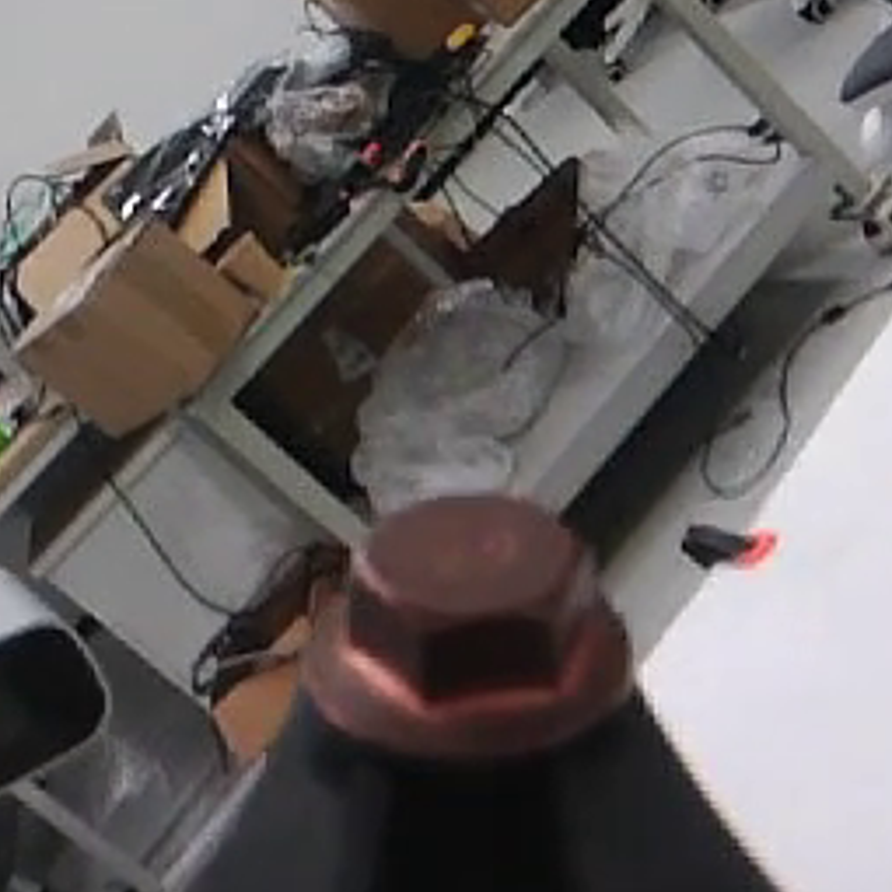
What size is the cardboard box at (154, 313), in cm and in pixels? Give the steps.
Actual size: about 26.4 cm
Endpoints: (75, 401), (201, 261)
Size in pixels = sqrt((201 - 75)^2 + (401 - 261)^2) = 188 px
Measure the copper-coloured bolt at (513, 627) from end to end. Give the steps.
Actual size: about 1.8 cm
Endpoints: (330, 627), (620, 627)
Size in pixels = 620 - 330 = 290 px
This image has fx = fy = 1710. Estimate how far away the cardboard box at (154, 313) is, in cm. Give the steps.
Distance = focal length * actual size / size in pixels = 1710 * 26.4 / 188 = 240.1 cm
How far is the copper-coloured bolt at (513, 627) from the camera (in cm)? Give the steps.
Distance = focal length * actual size / size in pixels = 1710 * 1.8 / 290 = 10.6 cm
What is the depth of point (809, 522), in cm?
74.2
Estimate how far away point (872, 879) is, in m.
0.55
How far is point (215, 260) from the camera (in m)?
2.32
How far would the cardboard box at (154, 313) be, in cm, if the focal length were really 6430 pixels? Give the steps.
Distance = focal length * actual size / size in pixels = 6430 * 26.4 / 188 = 902.9 cm
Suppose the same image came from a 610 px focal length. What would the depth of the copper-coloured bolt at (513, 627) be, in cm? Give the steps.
Distance = focal length * actual size / size in pixels = 610 * 1.8 / 290 = 3.8 cm
